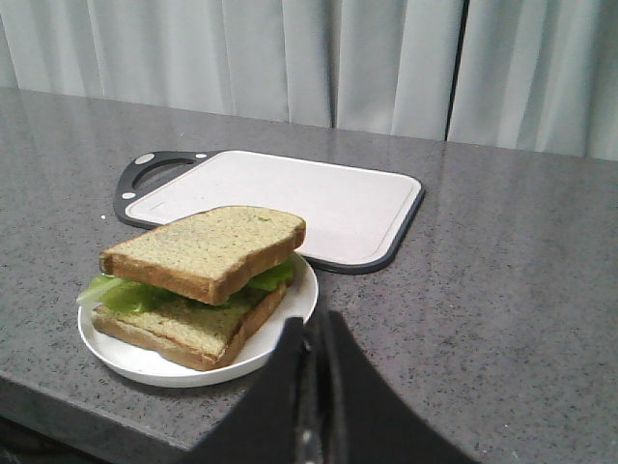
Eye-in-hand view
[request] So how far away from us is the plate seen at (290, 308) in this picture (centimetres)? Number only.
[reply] 38.1
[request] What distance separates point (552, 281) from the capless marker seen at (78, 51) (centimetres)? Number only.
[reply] not in the image
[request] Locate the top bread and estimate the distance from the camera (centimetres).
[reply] (208, 248), 34.4 centimeters
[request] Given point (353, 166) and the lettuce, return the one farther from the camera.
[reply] point (353, 166)
